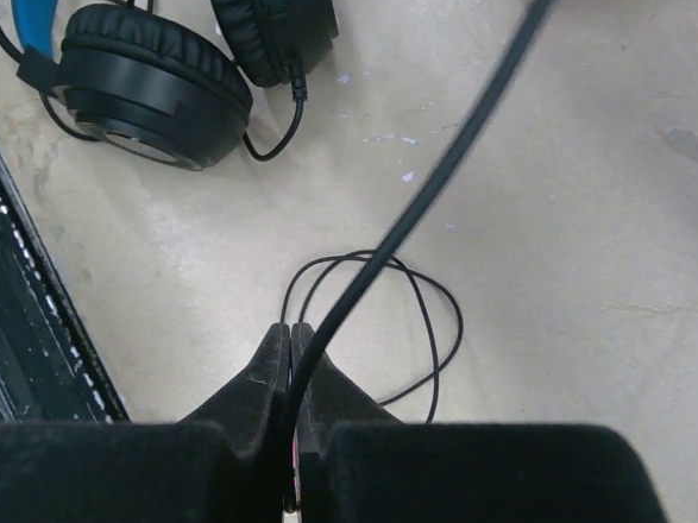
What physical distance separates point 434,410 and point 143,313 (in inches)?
7.63

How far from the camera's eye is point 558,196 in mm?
310

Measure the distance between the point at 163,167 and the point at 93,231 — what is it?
6.4cm

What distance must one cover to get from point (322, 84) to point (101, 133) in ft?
0.438

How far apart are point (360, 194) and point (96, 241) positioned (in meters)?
0.176

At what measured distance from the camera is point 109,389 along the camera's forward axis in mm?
326

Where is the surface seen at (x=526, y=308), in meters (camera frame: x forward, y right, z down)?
(0.310, 0.102, 0.028)

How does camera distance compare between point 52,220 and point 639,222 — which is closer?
point 639,222

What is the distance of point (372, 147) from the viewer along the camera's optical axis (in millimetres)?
317

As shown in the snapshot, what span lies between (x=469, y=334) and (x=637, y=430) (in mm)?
108

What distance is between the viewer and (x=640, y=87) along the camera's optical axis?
0.308m

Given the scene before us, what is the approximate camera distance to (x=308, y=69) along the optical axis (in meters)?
0.275

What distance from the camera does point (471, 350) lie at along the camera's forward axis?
0.312m

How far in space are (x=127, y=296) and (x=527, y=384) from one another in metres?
0.254

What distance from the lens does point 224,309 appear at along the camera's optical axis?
0.322 m

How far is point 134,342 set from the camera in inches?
12.81

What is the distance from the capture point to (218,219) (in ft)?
1.059

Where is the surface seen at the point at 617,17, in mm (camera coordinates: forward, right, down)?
(309, 150, -137)

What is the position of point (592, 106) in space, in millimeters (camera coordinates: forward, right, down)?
(309, 137, -88)
